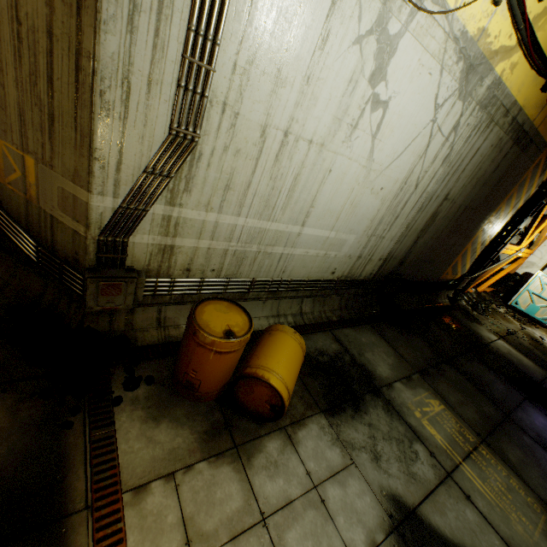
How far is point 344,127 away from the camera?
388 centimetres

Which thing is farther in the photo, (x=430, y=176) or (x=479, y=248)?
(x=479, y=248)

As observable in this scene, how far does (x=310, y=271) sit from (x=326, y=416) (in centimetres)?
262

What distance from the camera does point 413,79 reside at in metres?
3.95

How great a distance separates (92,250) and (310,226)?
3223mm

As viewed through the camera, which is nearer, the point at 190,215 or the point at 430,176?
the point at 190,215

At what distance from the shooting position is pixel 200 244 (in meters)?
3.90

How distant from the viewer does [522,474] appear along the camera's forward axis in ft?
15.4

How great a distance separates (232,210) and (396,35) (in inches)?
119

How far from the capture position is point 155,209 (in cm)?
331

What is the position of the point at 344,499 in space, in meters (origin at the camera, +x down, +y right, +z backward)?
(2.73, 0.86, -3.31)

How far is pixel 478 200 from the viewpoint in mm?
7188

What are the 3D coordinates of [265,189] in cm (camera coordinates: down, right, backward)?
(-119, -11, -387)

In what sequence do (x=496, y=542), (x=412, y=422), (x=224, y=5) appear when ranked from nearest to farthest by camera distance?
(x=224, y=5)
(x=496, y=542)
(x=412, y=422)

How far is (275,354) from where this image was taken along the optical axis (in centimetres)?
376

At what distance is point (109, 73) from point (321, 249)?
156 inches

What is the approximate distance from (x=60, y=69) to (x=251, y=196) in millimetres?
2255

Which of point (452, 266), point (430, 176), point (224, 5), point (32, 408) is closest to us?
point (224, 5)

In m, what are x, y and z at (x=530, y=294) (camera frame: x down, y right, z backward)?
(0.97, 11.84, -12.61)

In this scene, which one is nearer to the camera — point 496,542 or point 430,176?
point 496,542

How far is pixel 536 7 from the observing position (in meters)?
4.23

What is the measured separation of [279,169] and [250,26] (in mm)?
1513

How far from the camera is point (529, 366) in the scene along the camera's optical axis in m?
8.48
